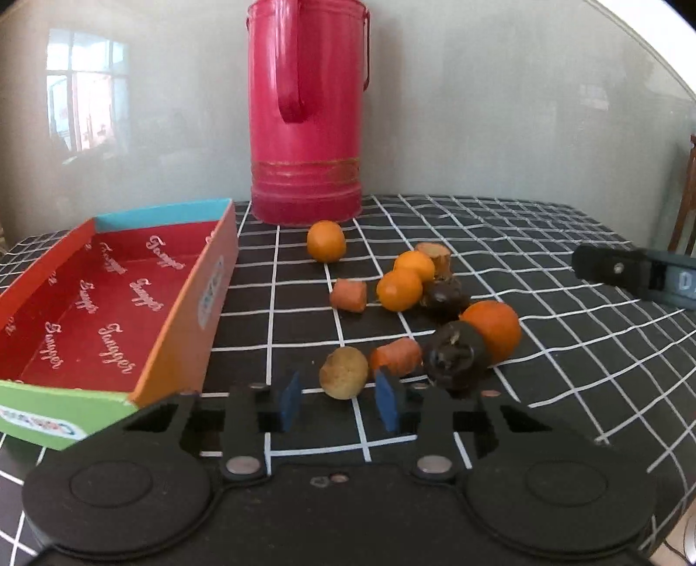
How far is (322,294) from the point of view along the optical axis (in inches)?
9.98

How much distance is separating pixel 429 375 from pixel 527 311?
0.428 ft

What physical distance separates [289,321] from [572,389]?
19.8 centimetres

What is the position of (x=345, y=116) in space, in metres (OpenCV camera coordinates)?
(0.006, -0.204, 0.331)

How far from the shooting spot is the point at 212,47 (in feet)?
1.16

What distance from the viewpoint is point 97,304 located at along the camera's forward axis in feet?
0.74

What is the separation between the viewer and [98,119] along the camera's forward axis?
365mm

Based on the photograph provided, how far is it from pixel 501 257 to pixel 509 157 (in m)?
0.32

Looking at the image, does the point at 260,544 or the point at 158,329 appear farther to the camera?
the point at 158,329

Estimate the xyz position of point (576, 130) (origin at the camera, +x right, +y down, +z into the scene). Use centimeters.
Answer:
(50.5, -35.1, 48.8)

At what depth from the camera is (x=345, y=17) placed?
260 mm

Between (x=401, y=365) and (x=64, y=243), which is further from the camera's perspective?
(x=64, y=243)

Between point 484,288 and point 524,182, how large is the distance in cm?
41.9

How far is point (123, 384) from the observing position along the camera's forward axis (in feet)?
0.52

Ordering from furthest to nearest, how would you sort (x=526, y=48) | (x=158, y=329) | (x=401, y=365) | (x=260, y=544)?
(x=526, y=48)
(x=158, y=329)
(x=401, y=365)
(x=260, y=544)

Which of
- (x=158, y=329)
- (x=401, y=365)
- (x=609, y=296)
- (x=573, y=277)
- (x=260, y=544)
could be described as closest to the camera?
(x=260, y=544)

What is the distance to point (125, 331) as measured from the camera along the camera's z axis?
20.0 cm

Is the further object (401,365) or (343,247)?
(343,247)

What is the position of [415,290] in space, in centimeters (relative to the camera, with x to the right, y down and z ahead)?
(5.2, -0.3, 22.5)

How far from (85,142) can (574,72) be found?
0.95 metres

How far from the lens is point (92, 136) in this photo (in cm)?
37.7

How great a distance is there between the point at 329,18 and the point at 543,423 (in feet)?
1.25

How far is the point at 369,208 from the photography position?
430 millimetres
